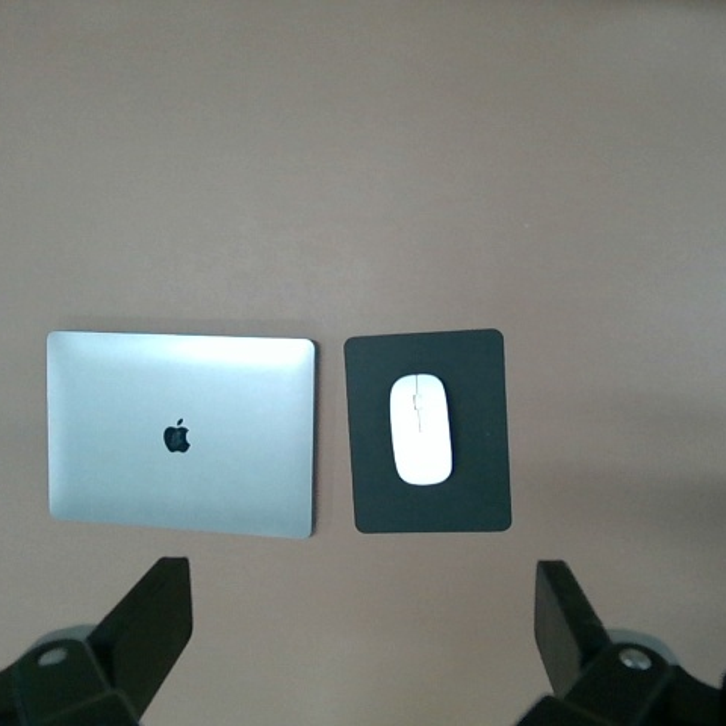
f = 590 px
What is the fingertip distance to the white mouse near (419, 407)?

The white mouse near (419, 407) is 42.4 centimeters away.

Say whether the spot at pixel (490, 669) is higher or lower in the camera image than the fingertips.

The spot at pixel (490, 669) is lower in the camera image.

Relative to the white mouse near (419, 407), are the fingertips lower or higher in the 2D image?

In the 2D image, the fingertips appear lower than the white mouse near (419, 407).

